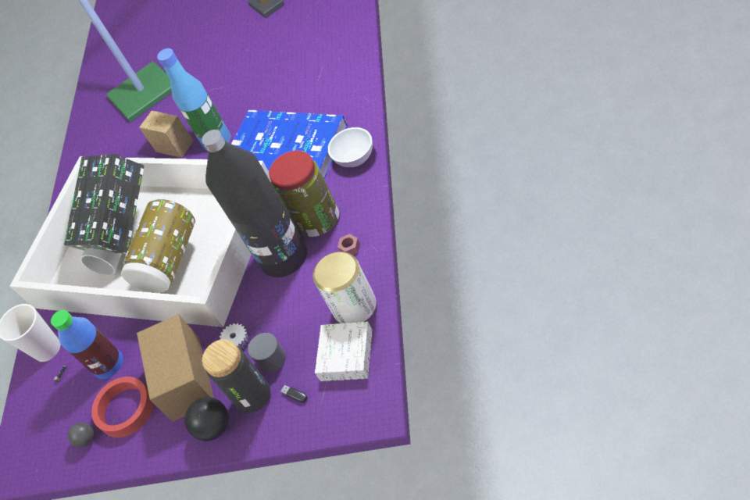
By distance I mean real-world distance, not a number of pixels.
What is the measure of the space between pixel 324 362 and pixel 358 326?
7.8 cm

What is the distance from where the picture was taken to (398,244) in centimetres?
266.3

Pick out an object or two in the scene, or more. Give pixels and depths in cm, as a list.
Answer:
- nut (347, 241): 153.4 cm
- box (104, 203): 156.7 cm

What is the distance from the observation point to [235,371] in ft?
4.275

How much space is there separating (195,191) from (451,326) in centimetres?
97.9

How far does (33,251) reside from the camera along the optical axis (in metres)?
1.625

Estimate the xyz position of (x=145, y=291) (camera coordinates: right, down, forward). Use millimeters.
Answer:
(-408, 73, 1596)

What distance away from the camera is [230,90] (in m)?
1.858

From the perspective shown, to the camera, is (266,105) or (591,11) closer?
(266,105)

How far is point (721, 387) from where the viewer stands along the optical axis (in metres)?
2.155

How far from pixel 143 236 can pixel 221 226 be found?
0.551 feet

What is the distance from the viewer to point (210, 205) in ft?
5.501

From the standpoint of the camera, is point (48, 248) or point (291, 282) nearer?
point (291, 282)

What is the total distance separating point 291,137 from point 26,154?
6.738 ft

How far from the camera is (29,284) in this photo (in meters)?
1.579

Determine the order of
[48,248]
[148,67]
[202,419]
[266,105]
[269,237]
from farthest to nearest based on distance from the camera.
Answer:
[148,67], [266,105], [48,248], [269,237], [202,419]

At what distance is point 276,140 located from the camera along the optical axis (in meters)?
1.694

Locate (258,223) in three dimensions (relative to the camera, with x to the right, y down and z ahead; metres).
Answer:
(-0.184, -0.043, 1.418)
